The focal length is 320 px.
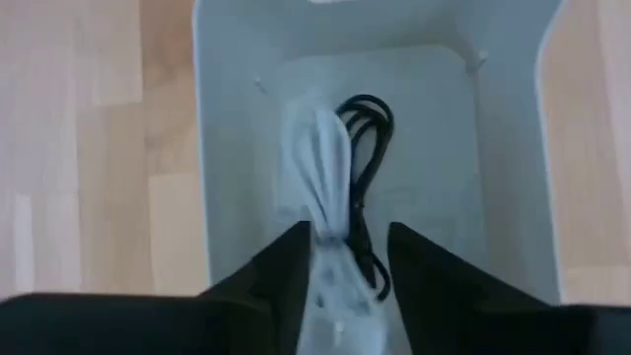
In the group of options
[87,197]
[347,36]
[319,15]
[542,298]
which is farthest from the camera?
[87,197]

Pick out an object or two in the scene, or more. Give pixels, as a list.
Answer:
- blurred light grey USB-C cable (320, 172)
- black cable (372, 133)

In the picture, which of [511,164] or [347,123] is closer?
[511,164]

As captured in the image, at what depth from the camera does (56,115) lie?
217 mm

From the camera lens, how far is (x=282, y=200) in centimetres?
19.0

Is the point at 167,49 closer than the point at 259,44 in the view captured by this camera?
No

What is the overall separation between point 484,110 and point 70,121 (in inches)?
10.43

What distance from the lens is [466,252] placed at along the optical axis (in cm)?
18.5

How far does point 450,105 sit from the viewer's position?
0.619 ft

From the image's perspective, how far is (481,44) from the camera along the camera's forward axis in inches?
6.38

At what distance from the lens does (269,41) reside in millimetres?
175

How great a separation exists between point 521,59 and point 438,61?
5.9 cm

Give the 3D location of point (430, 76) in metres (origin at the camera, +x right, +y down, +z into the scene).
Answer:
(0.067, -0.062, 0.191)

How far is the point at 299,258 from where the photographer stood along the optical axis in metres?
0.08

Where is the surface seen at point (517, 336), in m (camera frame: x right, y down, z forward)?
(0.029, 0.023, 0.046)

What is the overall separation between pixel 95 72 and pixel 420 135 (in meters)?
0.22

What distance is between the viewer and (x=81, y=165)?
213 millimetres

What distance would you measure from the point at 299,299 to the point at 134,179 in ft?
0.57
